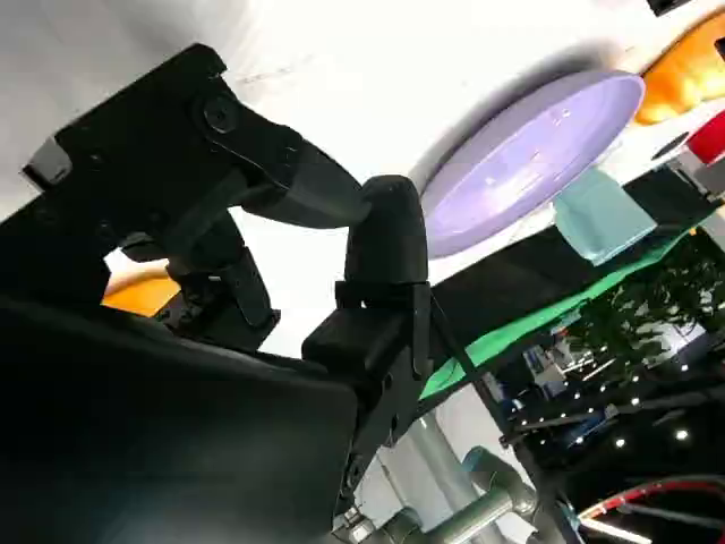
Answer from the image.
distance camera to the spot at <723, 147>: 64.3 centimetres
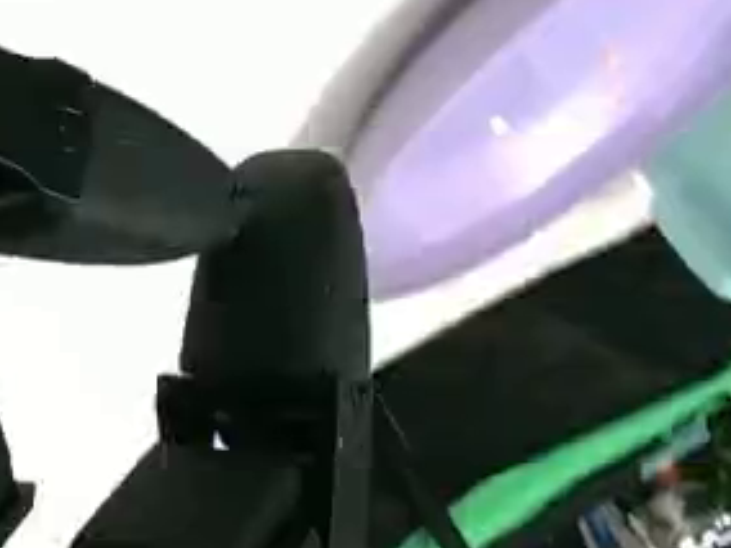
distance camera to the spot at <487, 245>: 43.2 centimetres
